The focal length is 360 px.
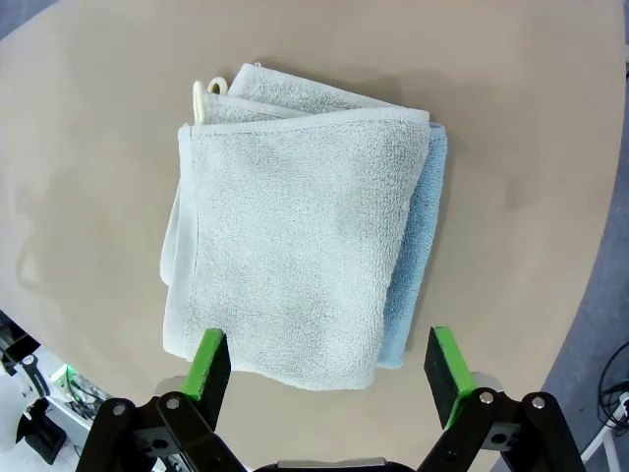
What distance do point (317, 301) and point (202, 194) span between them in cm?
11.2

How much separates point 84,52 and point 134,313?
1.005 feet

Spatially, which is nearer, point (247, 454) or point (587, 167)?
point (587, 167)

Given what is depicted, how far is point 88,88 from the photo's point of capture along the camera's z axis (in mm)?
301

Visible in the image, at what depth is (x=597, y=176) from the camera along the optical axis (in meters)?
0.184

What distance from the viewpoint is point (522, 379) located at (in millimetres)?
246

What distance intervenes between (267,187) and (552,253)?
0.203 meters

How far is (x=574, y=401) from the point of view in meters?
1.106

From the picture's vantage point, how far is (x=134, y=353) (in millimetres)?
413

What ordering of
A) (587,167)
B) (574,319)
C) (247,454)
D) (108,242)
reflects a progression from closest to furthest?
(587,167) < (574,319) < (108,242) < (247,454)

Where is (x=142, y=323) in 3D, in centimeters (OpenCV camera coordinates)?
(-20.7, 9.8, 38.2)

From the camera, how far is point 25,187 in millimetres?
406

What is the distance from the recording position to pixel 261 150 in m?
0.227

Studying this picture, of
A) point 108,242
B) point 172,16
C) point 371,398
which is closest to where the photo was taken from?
point 172,16

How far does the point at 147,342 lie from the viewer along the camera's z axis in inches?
15.38

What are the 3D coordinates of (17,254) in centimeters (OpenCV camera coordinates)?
(-54.3, 2.5, 48.4)

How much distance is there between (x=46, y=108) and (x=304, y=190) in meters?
0.376

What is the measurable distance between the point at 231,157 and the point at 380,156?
10.2 cm

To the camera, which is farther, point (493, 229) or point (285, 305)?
point (285, 305)

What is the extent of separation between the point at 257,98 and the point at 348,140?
0.087 meters

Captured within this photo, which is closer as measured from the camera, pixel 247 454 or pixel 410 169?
pixel 410 169

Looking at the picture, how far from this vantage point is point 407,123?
0.188 meters

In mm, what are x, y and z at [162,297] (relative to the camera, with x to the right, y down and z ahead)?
(-163, 60, 352)
